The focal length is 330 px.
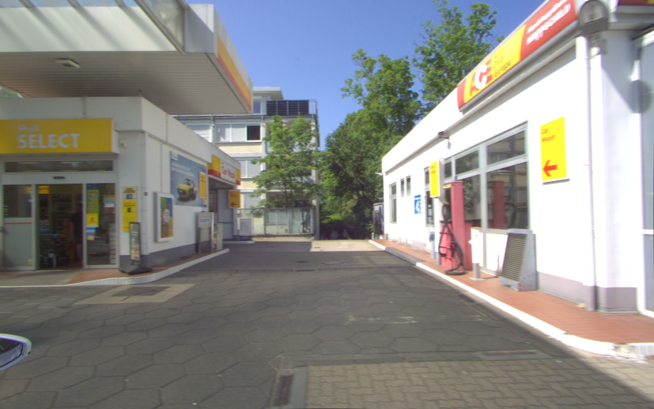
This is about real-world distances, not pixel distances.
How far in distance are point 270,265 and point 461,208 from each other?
18.9 ft

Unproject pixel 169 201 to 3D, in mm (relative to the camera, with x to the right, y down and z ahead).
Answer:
(-4669, -260, 9868)

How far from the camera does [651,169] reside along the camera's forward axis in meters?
4.26

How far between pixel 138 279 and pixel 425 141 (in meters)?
9.04

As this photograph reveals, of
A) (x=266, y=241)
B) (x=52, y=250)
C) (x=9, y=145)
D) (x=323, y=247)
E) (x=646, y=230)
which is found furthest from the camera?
(x=266, y=241)

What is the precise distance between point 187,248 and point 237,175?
6996mm

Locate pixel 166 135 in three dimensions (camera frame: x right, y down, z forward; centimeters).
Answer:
(-466, -211, 970)

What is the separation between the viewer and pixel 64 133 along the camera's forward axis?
8240 millimetres

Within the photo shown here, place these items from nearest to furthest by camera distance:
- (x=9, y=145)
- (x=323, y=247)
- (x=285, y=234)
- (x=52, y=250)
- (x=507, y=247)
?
(x=507, y=247), (x=9, y=145), (x=52, y=250), (x=323, y=247), (x=285, y=234)

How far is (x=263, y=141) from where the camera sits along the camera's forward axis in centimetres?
2687

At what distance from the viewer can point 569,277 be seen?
196 inches

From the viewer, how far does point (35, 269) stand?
27.9 ft

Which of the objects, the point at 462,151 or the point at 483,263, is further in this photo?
the point at 462,151

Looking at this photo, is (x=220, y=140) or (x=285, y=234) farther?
(x=220, y=140)

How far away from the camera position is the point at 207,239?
1335 centimetres

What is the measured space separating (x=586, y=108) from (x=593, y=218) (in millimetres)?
1400

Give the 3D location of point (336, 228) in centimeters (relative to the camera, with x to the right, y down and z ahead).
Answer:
(102, 188, 3746)

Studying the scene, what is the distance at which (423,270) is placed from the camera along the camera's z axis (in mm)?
8621

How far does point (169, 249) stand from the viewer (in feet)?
33.7

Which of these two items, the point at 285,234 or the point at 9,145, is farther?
the point at 285,234

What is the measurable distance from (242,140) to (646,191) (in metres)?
25.8

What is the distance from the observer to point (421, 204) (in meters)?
12.1

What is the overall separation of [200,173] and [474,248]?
33.1 ft
